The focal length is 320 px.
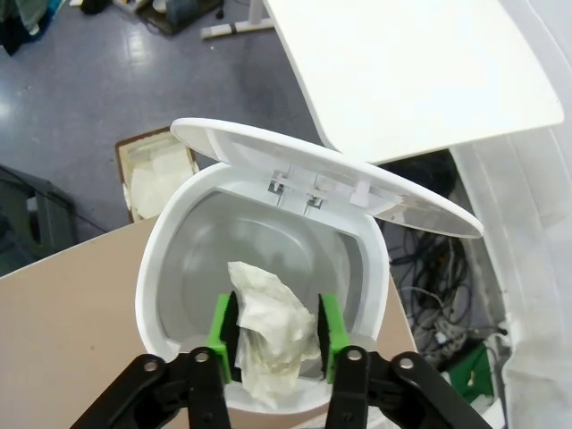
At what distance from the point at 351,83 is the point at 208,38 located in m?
1.243

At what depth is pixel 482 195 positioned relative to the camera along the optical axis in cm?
128.5

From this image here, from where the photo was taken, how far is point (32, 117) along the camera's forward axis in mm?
1058

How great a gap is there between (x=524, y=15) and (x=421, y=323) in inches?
51.71

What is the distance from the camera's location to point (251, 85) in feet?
4.282

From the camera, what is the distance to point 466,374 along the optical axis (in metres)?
1.093

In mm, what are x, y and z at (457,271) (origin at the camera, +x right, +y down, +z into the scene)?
(762, 217, 1307)

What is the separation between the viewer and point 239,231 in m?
0.230

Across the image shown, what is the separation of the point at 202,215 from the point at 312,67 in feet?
0.843

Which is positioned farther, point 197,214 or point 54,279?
point 54,279

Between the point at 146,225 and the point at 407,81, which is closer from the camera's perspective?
the point at 146,225

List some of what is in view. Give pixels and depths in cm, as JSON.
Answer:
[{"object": "bin", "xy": [150, 269], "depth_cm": 15.3}]

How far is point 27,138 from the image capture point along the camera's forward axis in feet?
3.414

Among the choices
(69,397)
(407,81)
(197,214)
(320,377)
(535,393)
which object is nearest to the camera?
(320,377)

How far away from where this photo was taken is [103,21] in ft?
3.957

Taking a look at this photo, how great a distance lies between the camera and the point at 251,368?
12.8 centimetres

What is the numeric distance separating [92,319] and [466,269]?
148.1 centimetres

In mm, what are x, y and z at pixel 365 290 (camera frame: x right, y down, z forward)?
(46, 40, 186)
